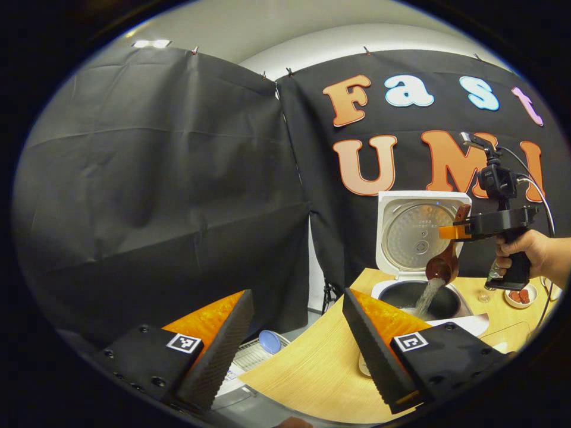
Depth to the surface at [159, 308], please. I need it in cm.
It's roughly 40.4 cm from the lens.
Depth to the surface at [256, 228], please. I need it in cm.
It's roughly 78.7 cm from the lens.
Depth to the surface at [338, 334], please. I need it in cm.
It's roughly 45.0 cm from the lens.
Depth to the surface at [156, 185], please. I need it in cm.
It's roughly 46.5 cm from the lens.
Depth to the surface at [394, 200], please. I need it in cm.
It's roughly 38.9 cm from the lens.
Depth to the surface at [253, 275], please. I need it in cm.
It's roughly 78.7 cm from the lens.
